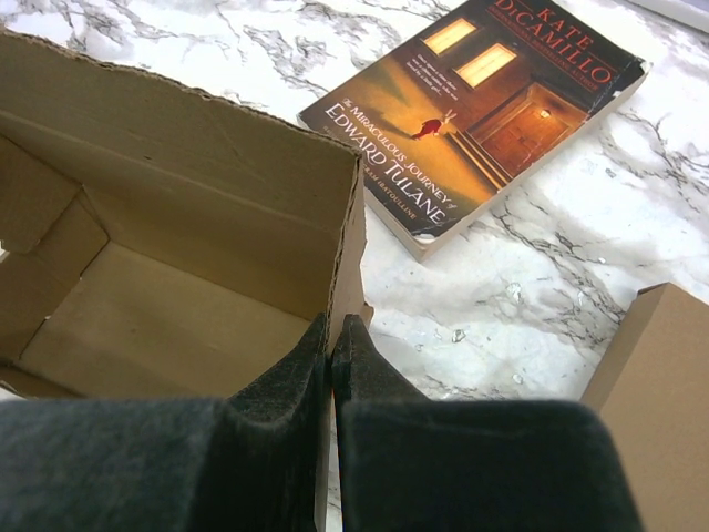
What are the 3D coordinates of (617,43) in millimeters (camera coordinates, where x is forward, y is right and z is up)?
(319, 193, 166)

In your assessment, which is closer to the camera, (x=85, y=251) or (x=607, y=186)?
(x=85, y=251)

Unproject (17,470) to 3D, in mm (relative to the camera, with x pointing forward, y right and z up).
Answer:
(31, -24, -14)

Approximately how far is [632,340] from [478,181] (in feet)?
0.401

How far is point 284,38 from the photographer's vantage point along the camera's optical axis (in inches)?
12.74

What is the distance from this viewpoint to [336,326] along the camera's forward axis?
12.7 cm

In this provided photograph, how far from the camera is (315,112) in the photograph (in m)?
0.288

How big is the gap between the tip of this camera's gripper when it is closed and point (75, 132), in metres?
0.114

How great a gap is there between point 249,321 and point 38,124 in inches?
5.28

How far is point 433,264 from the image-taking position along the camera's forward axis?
27.3cm

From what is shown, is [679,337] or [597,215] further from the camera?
[597,215]

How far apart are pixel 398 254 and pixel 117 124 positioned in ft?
0.575

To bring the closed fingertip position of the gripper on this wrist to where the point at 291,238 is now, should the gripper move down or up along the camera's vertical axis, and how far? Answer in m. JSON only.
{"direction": "up", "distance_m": 0.030}

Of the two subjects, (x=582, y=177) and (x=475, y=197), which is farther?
(x=582, y=177)

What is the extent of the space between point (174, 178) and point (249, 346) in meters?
0.115

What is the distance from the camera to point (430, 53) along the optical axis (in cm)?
30.0

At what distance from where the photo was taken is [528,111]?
0.279 meters

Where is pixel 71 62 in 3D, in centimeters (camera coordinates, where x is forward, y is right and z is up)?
(11.9, -7.9, 5.7)

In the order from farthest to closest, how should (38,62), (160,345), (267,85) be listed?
(267,85), (160,345), (38,62)

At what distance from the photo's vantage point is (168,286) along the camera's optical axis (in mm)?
252

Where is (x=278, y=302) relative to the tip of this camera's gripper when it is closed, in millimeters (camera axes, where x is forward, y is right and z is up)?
(93, -36, -1)

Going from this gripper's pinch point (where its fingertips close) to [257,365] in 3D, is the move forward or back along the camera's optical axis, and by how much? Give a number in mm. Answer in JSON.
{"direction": "forward", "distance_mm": 92}

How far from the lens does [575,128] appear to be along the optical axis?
0.894 feet

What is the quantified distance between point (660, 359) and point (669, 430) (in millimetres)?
34

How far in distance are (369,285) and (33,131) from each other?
0.180m

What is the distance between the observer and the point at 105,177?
18.3 centimetres

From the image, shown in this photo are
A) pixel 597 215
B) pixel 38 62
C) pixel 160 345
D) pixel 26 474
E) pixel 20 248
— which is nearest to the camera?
pixel 26 474
